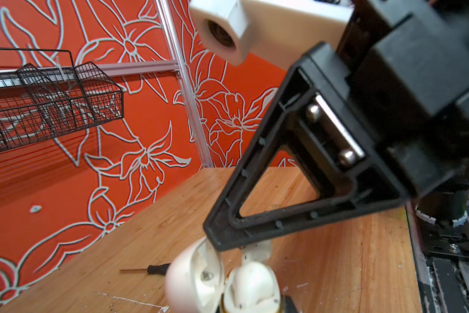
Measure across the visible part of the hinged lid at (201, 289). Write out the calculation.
Physical span: about 2.2 cm
Opposite edges: (177, 256), (216, 311)
Span in pixels = sqrt((216 - 177)^2 + (311 - 256)^2) = 67 px
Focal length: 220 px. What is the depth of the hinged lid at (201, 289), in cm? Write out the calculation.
Distance = focal length * physical span / span in pixels = 220 * 2.2 / 67 = 7.2 cm
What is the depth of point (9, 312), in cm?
42.0
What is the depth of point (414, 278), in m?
0.299
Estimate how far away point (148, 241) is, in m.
0.531
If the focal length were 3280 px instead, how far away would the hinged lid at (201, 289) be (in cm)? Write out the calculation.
Distance = focal length * physical span / span in pixels = 3280 * 2.2 / 67 = 107.7 cm
